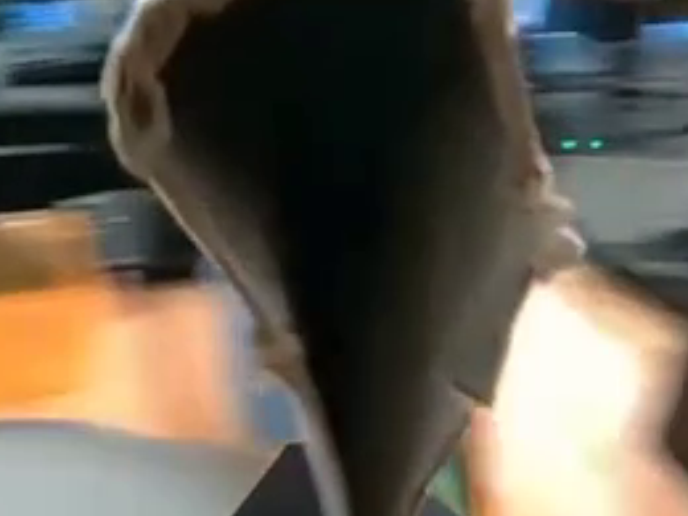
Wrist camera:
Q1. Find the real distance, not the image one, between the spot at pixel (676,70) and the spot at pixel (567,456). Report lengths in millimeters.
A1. 4520

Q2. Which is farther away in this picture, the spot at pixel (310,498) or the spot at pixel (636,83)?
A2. spot at pixel (636,83)

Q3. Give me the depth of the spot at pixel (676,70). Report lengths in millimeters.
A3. 4619

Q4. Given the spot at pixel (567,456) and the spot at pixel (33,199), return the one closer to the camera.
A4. spot at pixel (567,456)

